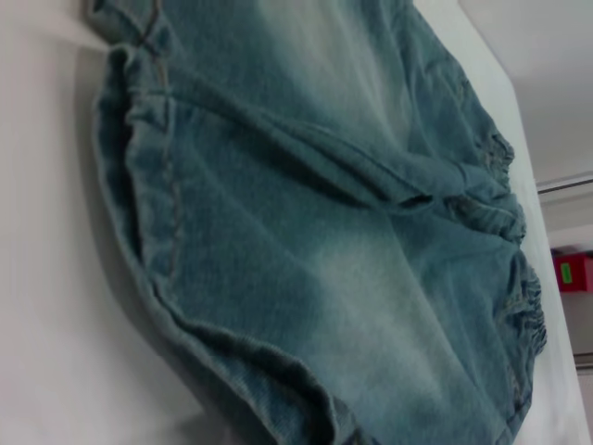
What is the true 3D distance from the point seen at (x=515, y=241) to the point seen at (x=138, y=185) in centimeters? Best guess: 44.0 cm.
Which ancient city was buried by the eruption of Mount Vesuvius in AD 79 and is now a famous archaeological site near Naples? Pompeii
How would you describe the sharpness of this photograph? The photograph is somewhat soft and blurry.
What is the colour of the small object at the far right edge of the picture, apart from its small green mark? Red
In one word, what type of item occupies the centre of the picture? Garment
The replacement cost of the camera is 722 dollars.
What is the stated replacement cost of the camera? 722 dollars
